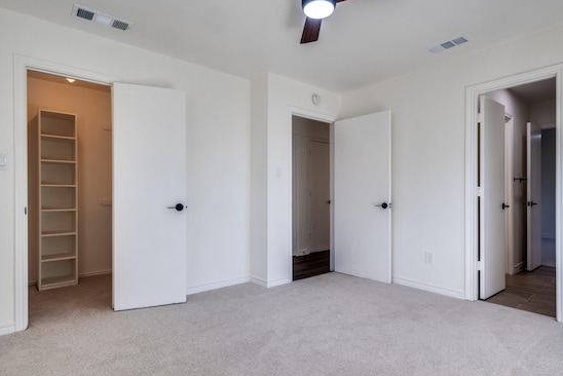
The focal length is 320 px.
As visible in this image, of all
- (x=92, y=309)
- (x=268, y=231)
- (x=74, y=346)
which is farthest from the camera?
(x=268, y=231)

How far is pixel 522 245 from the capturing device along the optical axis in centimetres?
456

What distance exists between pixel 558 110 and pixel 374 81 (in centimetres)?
193

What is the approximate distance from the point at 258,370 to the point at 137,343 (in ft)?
3.15

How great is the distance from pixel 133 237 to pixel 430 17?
3169 mm

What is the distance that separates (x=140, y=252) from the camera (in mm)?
3053

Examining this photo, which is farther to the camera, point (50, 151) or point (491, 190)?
point (50, 151)

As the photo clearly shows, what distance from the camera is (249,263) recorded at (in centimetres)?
399

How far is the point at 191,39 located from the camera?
2991mm

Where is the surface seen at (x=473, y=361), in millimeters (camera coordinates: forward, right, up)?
(2026, 1218, -1100)

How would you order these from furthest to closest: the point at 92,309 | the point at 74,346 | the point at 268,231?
the point at 268,231 > the point at 92,309 > the point at 74,346

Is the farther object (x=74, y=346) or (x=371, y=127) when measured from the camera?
(x=371, y=127)

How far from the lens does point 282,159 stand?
3.90 meters

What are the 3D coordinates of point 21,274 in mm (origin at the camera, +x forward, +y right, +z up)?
(2565, -2037, -681)

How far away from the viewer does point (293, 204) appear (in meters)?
5.67

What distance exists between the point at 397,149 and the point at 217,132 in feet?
7.03

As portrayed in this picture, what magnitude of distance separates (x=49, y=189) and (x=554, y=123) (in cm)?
685

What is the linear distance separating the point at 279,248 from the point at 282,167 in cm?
96

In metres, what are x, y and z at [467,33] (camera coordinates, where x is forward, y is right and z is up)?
(2.84, 1.63, 1.35)

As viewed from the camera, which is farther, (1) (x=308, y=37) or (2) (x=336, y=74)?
(2) (x=336, y=74)

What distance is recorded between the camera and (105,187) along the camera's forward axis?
4.48 meters

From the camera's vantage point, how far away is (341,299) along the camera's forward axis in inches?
128

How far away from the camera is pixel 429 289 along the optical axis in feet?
11.6
